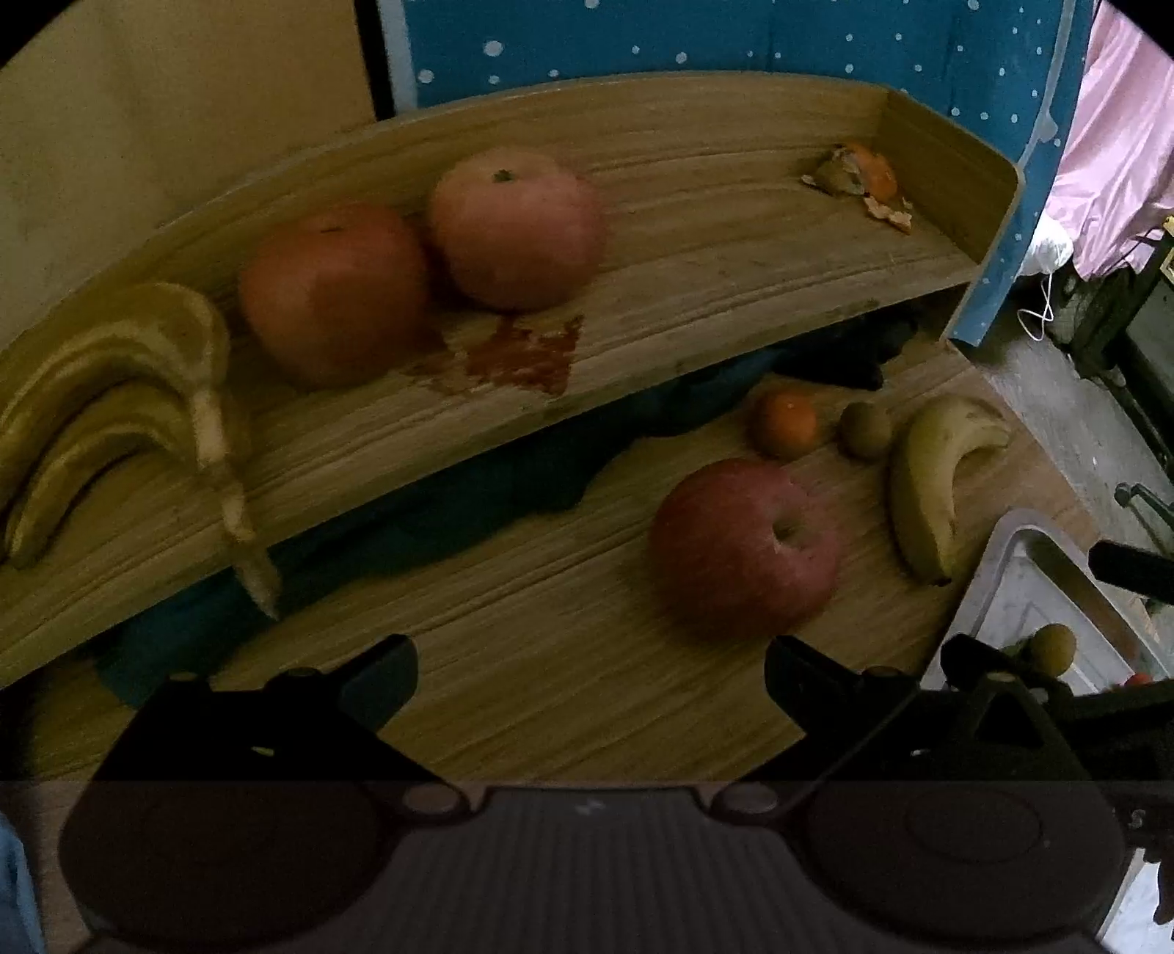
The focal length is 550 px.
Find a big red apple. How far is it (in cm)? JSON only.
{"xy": [744, 547], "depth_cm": 17.1}
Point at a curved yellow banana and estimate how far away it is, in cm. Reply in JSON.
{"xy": [932, 483], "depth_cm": 21.2}
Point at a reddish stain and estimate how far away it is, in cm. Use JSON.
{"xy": [524, 357], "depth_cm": 19.1}
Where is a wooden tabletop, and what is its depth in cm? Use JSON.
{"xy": [513, 660], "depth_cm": 20.5}
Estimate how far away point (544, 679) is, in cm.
20.2
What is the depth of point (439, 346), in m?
0.192
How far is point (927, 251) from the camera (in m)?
0.240
